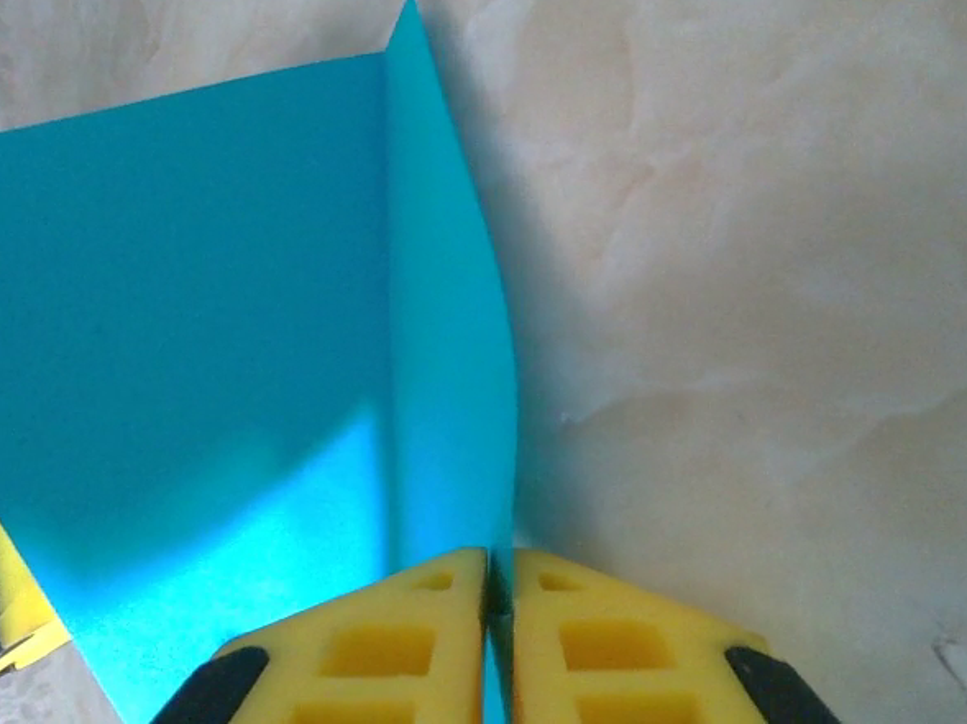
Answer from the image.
Left of the end effector or right of it, where's the plane at <217, 299>? Use a full sentence.
With respect to the fingers, the plane at <217, 299> is located on the left.
how far forward must the claw go to be level with the plane at <217, 299>
Use a full sentence.
In the gripper's forward direction, the gap from the tips to the plane at <217, 299> measures 0.03 m.
up or down, end-effector frame, gripper line to the plane at <217, 299>, how far
Use a full sentence.
Viewed through the wrist-mounted camera, the plane at <217, 299> is displaced vertically from the gripper's boresight by 0.03 m up.
